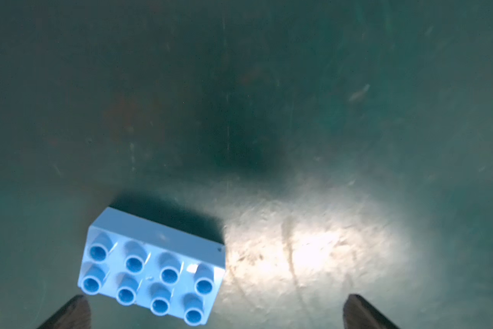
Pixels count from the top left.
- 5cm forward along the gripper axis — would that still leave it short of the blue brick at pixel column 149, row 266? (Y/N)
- N
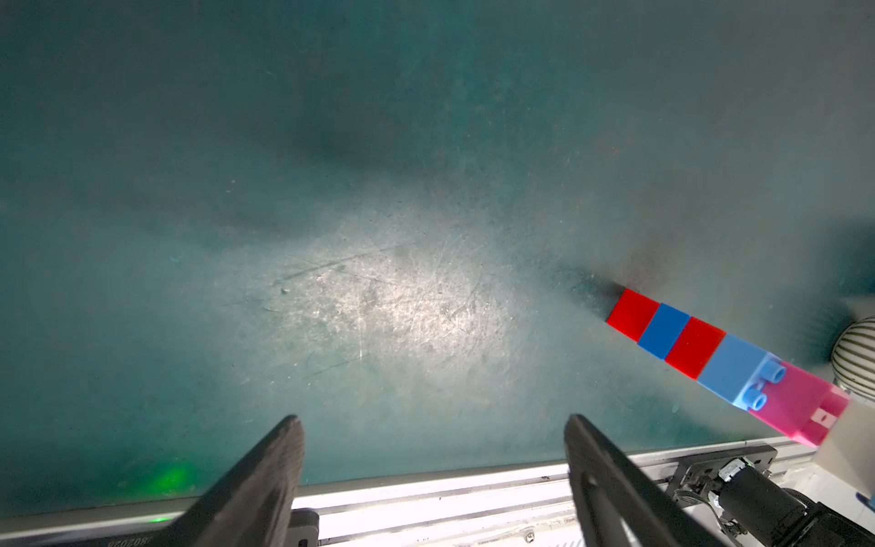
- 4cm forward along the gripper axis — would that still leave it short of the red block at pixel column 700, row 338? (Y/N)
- Y
